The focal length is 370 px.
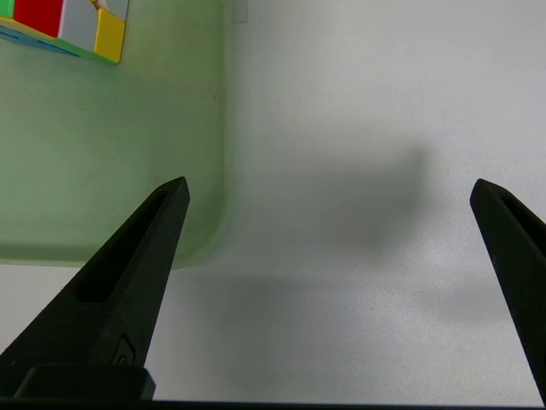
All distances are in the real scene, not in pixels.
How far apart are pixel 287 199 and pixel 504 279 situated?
9.8 cm

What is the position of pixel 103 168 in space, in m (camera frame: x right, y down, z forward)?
(-0.080, -0.017, 0.181)

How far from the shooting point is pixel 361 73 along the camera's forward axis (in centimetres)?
16.0

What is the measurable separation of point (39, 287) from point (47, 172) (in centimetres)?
5.9

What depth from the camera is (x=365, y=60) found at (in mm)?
159

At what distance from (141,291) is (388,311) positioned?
123 mm

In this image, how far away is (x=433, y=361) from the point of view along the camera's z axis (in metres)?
0.168

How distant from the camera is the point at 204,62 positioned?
16.8 centimetres

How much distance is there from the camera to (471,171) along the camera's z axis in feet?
0.516

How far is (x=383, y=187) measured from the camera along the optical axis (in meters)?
0.164

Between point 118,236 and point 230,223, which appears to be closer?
point 118,236

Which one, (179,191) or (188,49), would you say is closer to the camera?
(179,191)

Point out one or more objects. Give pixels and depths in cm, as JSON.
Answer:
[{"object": "white worktop", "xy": [362, 336], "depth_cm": 17.2}]

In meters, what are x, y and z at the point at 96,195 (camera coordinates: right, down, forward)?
(-0.085, -0.005, 0.183)

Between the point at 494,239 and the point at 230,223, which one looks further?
the point at 230,223

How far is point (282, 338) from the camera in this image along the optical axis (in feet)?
0.585

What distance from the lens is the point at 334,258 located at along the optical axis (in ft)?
0.559

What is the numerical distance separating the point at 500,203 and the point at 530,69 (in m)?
0.092
